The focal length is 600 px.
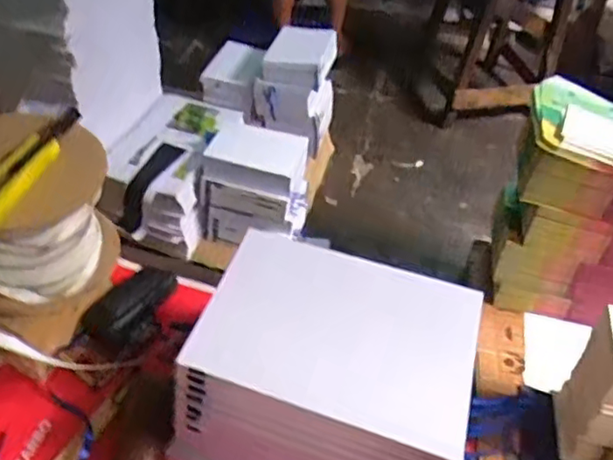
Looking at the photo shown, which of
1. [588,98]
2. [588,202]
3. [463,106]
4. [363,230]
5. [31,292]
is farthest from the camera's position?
[463,106]

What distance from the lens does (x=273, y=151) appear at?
1.809 metres

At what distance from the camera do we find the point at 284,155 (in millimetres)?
1809

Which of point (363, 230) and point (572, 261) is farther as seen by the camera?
point (363, 230)

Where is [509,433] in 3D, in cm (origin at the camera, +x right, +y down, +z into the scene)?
(42.8, 43.0, 129.4)

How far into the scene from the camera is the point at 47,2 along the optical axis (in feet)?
4.201

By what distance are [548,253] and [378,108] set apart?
1.195 meters

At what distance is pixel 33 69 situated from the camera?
1393 millimetres

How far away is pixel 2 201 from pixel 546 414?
1.254 metres

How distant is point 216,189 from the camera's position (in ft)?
5.217

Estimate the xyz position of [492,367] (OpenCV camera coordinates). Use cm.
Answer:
(43.4, 32.2, 142.9)

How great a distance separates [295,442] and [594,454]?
3.238 ft

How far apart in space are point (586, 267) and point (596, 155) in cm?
28.4

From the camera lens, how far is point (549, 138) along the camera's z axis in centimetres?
128.3

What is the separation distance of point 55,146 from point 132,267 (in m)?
0.220

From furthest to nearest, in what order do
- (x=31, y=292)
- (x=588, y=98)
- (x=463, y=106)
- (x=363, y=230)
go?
(x=463, y=106)
(x=363, y=230)
(x=588, y=98)
(x=31, y=292)

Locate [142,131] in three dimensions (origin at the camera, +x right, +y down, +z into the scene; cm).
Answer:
(-48.3, -29.1, 175.0)

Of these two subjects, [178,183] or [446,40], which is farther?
[446,40]

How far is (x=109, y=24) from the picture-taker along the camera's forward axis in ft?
5.172

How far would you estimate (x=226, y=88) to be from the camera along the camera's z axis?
1.940 meters

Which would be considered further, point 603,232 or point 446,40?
point 446,40

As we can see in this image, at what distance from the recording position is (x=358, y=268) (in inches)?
22.99

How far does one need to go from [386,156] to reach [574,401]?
1.320 m
